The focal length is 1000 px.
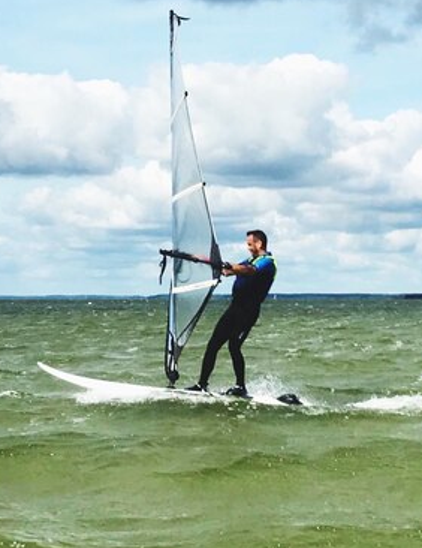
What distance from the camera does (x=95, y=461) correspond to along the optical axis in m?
12.0

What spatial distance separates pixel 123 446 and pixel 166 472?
155 cm

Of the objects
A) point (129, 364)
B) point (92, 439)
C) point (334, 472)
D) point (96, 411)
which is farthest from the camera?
point (129, 364)

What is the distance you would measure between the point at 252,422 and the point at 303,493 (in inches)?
166

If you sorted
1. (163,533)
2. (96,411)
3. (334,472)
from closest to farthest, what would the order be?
(163,533) < (334,472) < (96,411)

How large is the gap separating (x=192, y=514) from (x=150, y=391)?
766 cm

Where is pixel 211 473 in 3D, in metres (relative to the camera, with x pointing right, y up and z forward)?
(0.01, -2.18, 11.21)

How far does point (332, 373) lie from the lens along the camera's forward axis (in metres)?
23.9

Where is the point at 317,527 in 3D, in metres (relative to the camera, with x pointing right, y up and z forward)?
(0.94, -2.21, 8.95)

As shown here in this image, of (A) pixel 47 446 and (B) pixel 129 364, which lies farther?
(B) pixel 129 364

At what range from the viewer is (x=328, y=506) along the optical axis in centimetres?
986

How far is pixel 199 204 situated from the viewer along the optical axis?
1559 centimetres

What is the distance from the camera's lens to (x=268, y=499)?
10.2 metres

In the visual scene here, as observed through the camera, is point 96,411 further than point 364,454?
Yes

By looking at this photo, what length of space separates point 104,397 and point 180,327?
2.08 meters

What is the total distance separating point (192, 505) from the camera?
33.0 feet

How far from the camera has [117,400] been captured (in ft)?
56.3

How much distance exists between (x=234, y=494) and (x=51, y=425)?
5.19 meters

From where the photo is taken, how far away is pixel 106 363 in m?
27.5

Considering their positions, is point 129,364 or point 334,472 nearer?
point 334,472

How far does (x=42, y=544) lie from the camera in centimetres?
859

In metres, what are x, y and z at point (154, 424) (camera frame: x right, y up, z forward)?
(-0.80, -2.15, 14.64)

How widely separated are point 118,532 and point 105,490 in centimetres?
173
